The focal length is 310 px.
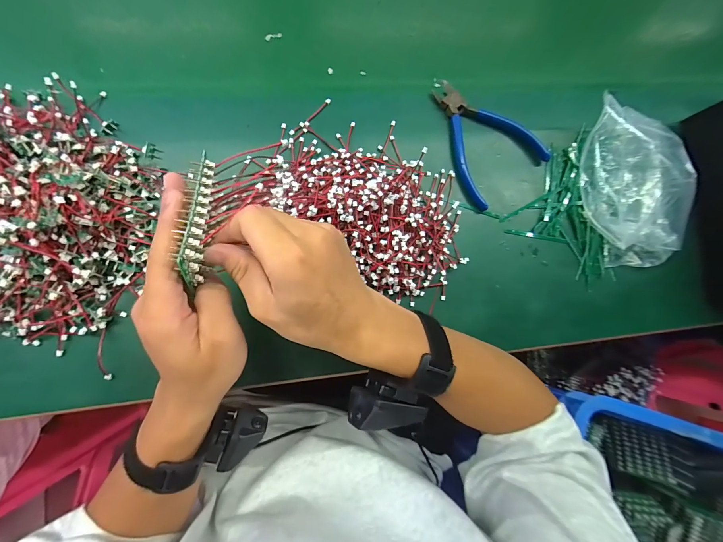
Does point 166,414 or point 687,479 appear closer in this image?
point 166,414

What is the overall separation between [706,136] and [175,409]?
583 millimetres

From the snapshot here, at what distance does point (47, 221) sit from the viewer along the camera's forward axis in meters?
0.251

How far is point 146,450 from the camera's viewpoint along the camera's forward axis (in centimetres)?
23.3

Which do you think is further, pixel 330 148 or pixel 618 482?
pixel 618 482

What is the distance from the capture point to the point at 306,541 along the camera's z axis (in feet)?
0.824

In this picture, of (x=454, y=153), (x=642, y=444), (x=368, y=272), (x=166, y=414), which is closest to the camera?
(x=166, y=414)

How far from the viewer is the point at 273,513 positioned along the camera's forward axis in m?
0.294

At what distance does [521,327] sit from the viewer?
35.9cm

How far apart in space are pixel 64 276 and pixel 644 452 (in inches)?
33.23

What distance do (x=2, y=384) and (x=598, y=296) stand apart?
0.600 m

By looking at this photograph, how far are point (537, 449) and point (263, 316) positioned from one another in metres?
0.245

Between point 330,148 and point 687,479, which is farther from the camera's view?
point 687,479

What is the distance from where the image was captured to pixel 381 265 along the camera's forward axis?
307 mm

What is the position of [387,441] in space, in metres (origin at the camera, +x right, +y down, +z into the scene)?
(0.036, 0.231, 0.426)

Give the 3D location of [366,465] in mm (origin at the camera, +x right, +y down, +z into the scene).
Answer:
(5, 199, 321)

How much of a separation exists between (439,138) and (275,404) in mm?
402

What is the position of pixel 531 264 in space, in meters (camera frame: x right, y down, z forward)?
(0.194, -0.007, 0.357)

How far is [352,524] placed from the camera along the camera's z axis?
0.280 metres

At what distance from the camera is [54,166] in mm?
272

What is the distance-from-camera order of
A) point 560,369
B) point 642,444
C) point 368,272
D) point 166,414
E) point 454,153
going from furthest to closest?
point 560,369, point 642,444, point 454,153, point 368,272, point 166,414

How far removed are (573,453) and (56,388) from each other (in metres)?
0.451

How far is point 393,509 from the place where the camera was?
0.286 meters
